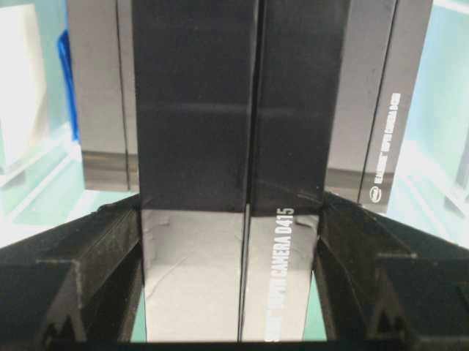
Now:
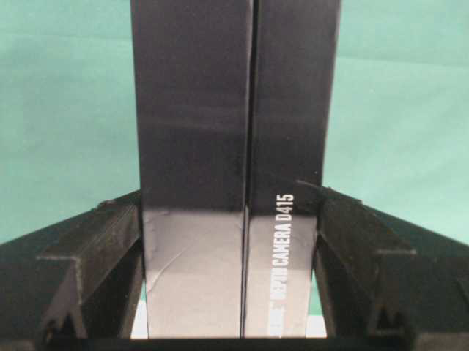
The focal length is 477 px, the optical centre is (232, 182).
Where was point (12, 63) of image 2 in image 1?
hidden
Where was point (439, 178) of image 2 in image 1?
hidden
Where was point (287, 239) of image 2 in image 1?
moved
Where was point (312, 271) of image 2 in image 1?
moved
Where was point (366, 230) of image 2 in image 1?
on the gripper
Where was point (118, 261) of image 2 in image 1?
on the gripper
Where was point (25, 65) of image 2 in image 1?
hidden
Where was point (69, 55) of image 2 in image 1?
hidden
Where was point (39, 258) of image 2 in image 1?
on the gripper
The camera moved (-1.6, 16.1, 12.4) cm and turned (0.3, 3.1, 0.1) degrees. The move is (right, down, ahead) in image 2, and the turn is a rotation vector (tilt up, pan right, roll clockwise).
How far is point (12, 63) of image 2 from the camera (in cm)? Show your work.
In image 1: hidden, so can't triangulate
Depth ≈ 35.1 cm
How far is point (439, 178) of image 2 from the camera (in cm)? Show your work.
In image 1: hidden, so can't triangulate
Depth ≈ 39.1 cm
